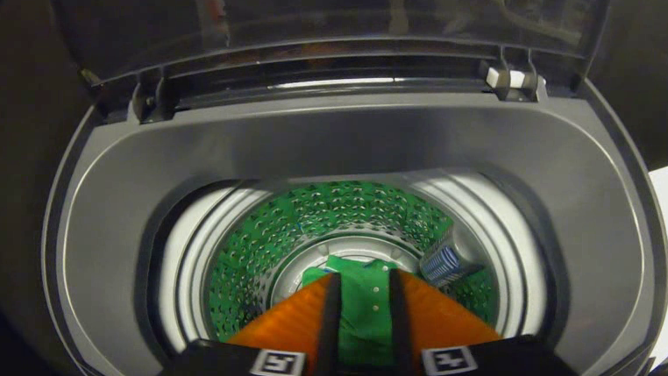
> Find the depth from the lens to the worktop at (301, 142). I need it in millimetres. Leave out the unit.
Not in frame.
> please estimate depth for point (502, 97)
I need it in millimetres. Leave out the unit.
123
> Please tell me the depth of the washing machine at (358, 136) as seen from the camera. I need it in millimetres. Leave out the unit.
133
